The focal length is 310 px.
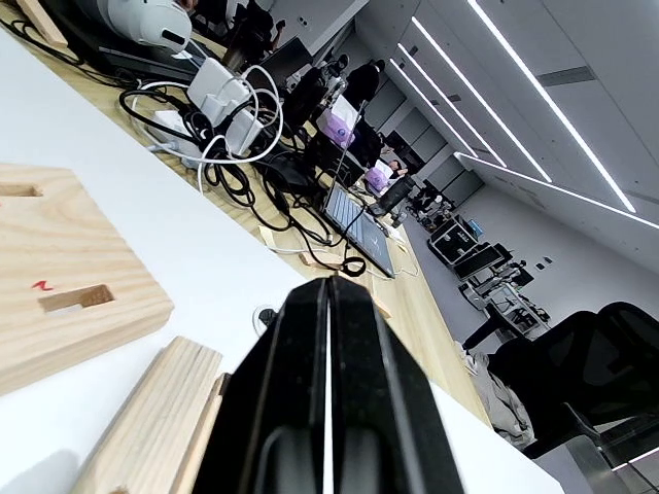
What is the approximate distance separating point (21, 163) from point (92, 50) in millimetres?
293

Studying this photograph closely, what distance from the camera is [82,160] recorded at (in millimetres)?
288

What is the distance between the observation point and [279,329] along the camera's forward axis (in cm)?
7.2

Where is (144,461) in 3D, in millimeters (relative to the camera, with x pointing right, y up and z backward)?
(-89, -95, -151)

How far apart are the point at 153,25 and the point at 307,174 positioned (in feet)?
1.276

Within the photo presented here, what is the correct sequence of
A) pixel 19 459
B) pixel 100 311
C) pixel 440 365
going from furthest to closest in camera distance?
1. pixel 440 365
2. pixel 100 311
3. pixel 19 459

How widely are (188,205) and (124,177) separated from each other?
66 mm

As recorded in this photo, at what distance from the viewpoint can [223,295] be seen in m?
0.299

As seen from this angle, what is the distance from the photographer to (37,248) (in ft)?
0.580

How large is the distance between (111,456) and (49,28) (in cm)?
53.1

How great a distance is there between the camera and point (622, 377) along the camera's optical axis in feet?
4.154

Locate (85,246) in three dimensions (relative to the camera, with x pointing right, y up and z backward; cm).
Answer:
(-15.6, 1.2, -20.0)

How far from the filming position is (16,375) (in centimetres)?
14.2

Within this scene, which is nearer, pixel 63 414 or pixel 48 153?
pixel 63 414

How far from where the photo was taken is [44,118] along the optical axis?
28.6cm

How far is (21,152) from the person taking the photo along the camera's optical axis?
0.245 m

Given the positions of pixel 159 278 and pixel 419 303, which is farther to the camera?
pixel 419 303

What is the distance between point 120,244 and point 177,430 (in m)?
0.133

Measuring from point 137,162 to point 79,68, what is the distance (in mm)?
188

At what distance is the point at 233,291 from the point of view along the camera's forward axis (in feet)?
1.023

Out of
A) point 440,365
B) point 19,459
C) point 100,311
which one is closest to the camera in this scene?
point 19,459

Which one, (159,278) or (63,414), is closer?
(63,414)

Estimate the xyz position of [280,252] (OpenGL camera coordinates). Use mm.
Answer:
(-71, 18, -457)
